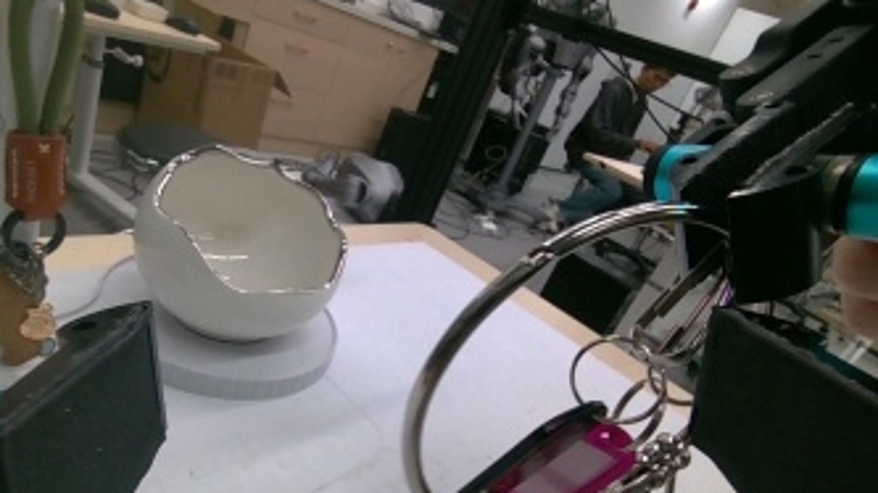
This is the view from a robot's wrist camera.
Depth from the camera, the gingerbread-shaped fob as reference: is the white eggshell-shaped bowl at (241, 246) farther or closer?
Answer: farther
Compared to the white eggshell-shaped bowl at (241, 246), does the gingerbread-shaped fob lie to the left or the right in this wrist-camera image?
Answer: left
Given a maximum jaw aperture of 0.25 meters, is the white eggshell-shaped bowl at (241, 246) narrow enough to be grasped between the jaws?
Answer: yes
